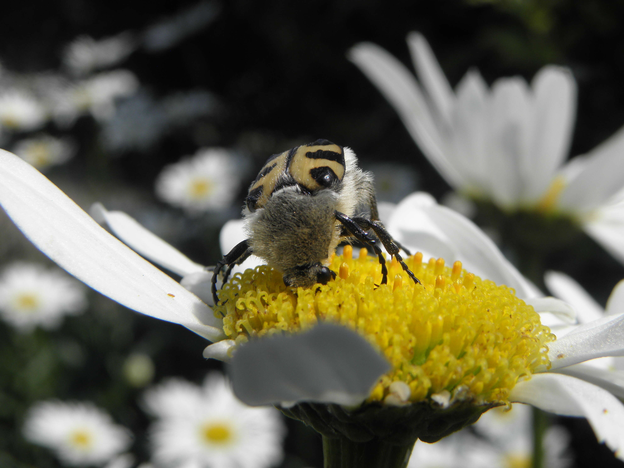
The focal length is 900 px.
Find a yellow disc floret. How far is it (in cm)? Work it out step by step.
Position in the image: (405, 323)
Opposite edges: (223, 288), (547, 351)
Size in pixels = √((547 - 223)² + (351 - 288)²) = 330 px
Actual size ≈ 2.1 cm
Distance = focal length · actual size / size in pixels = 900 · 2.1 / 330 = 5.7 cm
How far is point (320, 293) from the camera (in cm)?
5.8
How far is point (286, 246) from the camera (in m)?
0.057
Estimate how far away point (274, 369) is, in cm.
4.5
